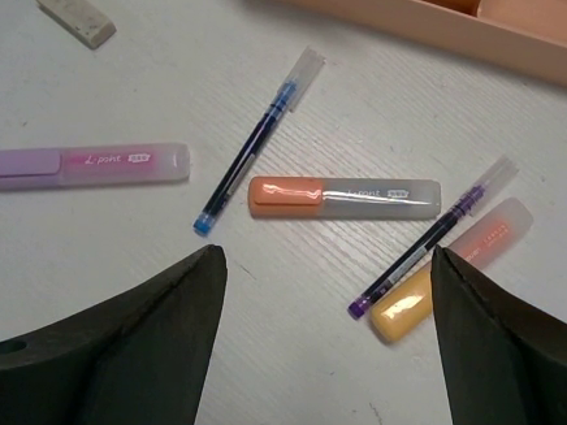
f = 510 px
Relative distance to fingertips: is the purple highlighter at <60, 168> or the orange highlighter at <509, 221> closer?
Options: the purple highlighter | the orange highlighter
the orange highlighter
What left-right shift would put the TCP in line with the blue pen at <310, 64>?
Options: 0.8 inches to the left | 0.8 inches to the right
0.8 inches to the left
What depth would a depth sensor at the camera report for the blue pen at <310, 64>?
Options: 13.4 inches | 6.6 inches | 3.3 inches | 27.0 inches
13.4 inches
